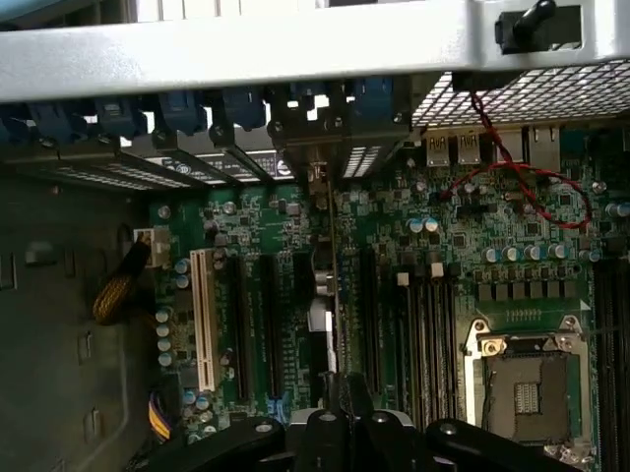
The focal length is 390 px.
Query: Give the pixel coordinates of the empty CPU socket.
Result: column 527, row 388
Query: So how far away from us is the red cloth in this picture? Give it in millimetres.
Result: Can't see any red cloth.
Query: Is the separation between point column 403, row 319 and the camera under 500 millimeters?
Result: Yes.
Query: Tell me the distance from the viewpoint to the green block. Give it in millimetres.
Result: Green block not visible.
